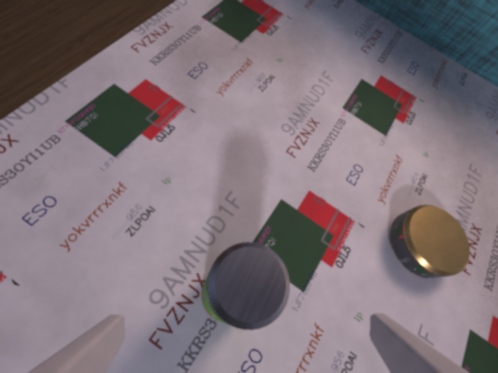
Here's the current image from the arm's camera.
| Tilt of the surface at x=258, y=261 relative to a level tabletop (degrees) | 0 |
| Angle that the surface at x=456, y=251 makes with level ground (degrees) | 0 |
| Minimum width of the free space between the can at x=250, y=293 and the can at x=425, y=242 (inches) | 7.2 |
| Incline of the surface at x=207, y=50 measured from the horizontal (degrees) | 0 |
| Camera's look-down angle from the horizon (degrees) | 64 |
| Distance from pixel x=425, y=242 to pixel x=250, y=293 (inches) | 9.9 |
